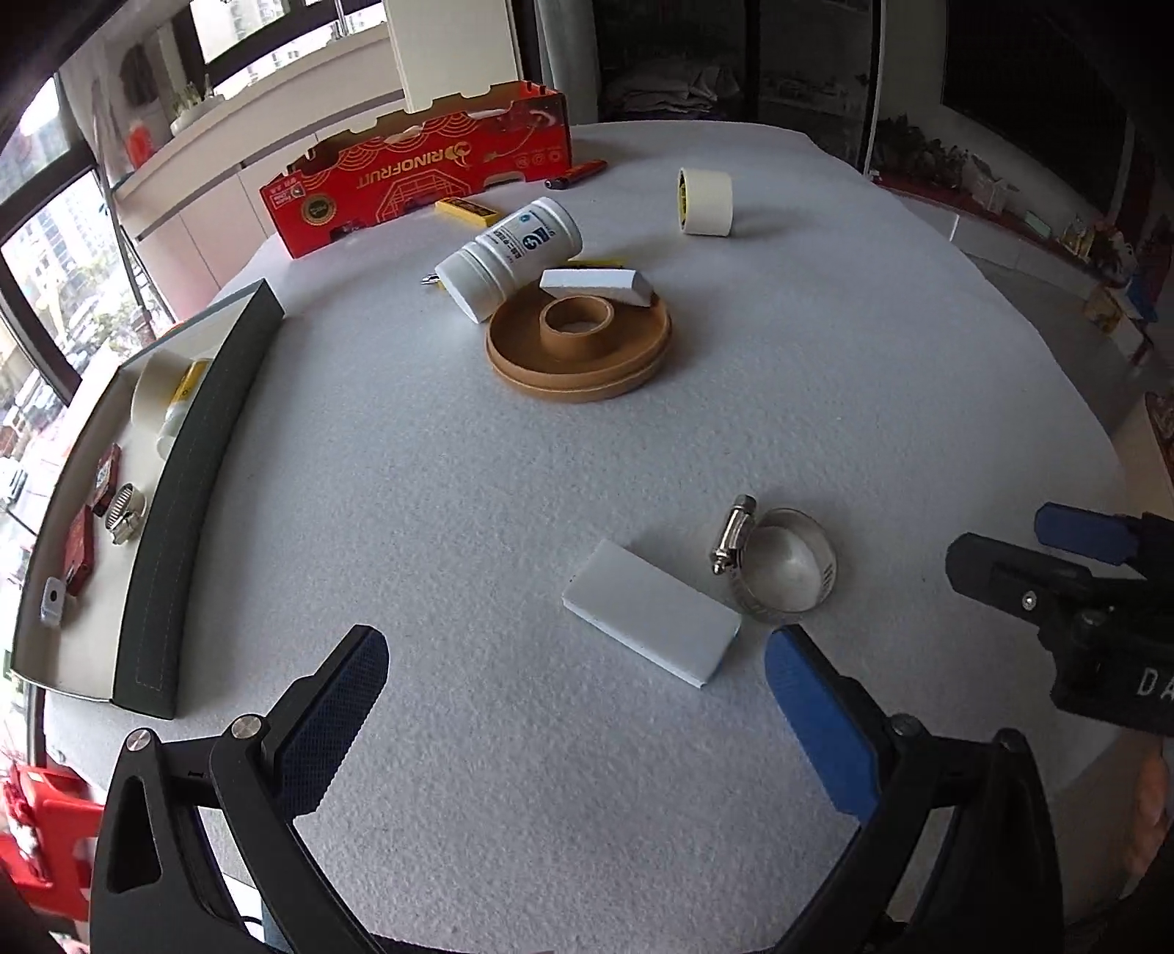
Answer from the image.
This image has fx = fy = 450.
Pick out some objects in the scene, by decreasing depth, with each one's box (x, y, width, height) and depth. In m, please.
red cardboard box: [261, 81, 310, 177]; 0.298 m
tape roll: [678, 168, 55, 68]; 0.223 m
white plastic bottle: [436, 197, 146, 125]; 0.191 m
brown round plastic tray: [486, 283, 185, 119]; 0.184 m
small white plastic part: [540, 268, 112, 39]; 0.177 m
metal hose clamp: [710, 495, 127, 129]; 0.135 m
white rectangular block: [563, 540, 177, 148]; 0.122 m

